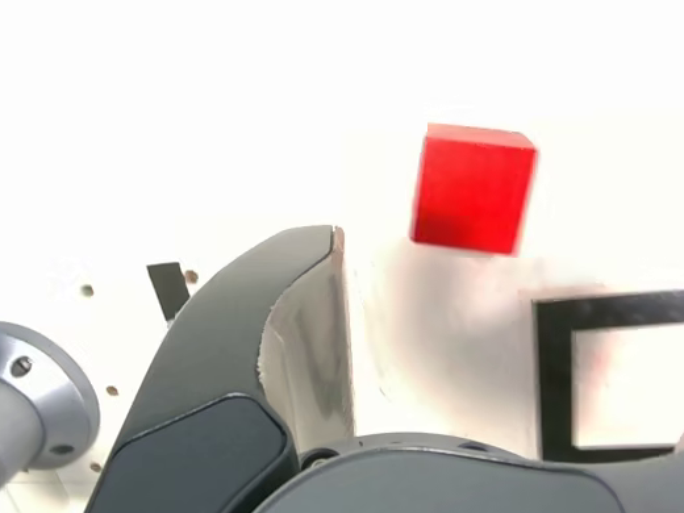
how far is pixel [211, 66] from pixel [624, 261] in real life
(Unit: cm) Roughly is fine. 20 cm or so.
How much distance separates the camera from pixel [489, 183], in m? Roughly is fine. The camera is 0.18 m from pixel [489, 183].
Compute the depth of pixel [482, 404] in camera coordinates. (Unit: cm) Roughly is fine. Maybe 27 cm.
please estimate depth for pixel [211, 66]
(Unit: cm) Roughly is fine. Approximately 23 cm.
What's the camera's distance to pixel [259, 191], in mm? The depth is 244 mm.
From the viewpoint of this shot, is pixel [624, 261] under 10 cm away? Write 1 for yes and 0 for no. 0
